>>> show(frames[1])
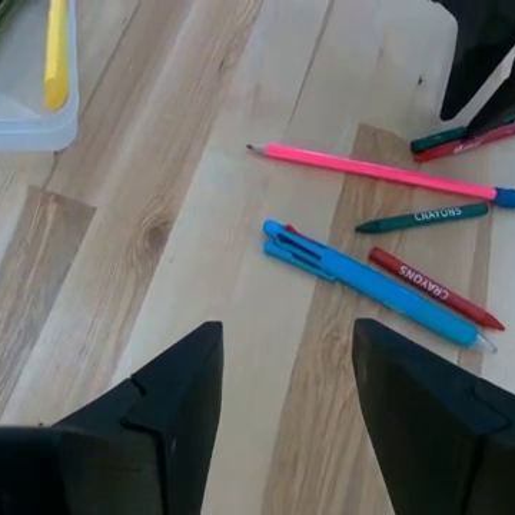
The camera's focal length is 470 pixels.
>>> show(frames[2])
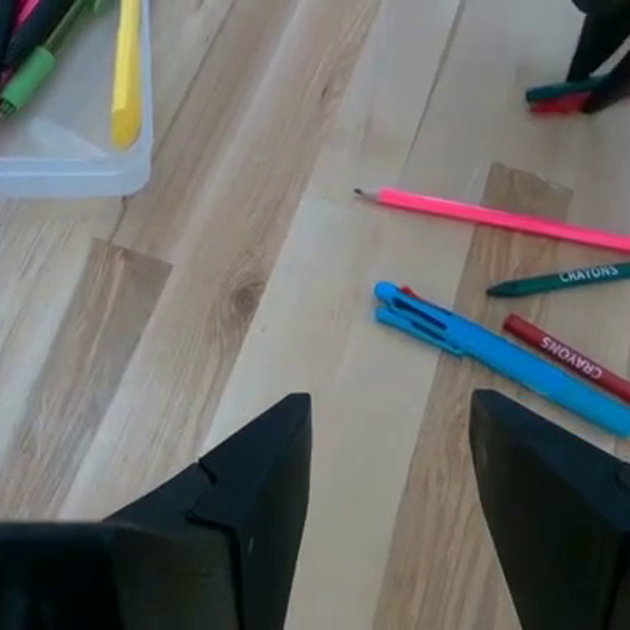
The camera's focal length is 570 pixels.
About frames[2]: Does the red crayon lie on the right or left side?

right

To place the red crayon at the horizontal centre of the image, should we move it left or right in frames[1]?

left

